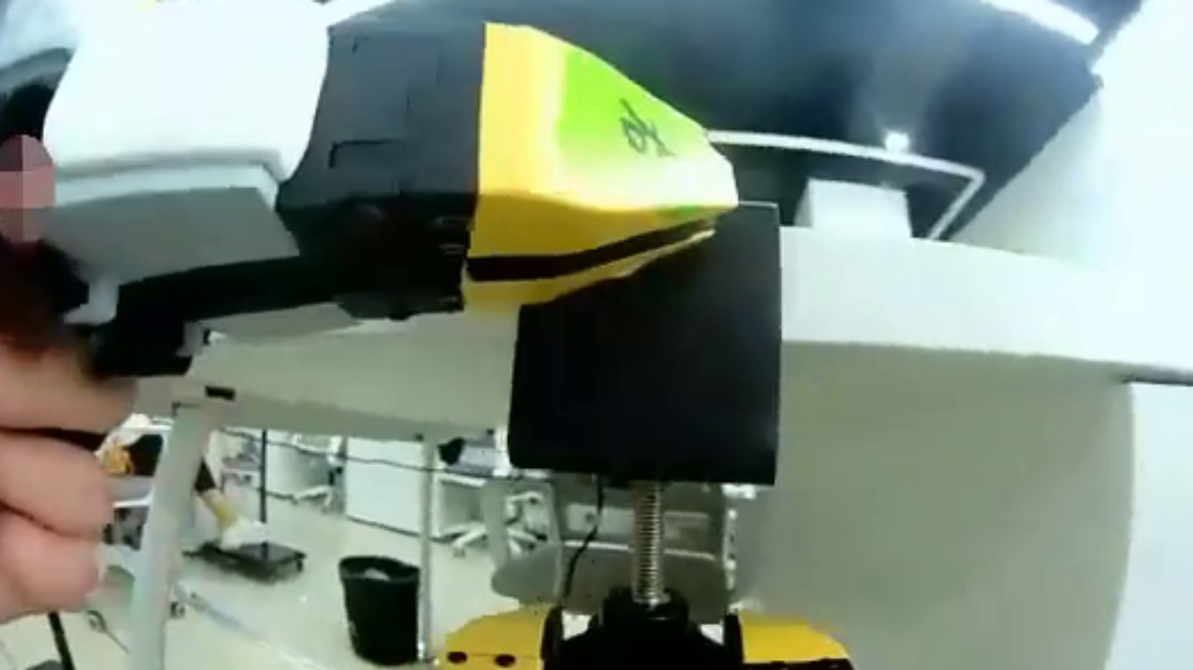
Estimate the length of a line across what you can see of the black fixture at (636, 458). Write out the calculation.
Physical span: about 4.7 cm
Edges: (511, 453), (776, 464)
Span in the image = sqrt((776 - 511)^2 + (464 - 453)^2) = 265 px
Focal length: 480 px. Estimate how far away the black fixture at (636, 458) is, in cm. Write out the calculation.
Distance = focal length * physical span / span in the image = 480 * 4.7 / 265 = 8.5 cm
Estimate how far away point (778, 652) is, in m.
0.083
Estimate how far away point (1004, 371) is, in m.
0.091
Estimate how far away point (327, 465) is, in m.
2.938
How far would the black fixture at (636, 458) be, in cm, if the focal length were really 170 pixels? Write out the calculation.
Distance = focal length * physical span / span in the image = 170 * 4.7 / 265 = 3.0 cm
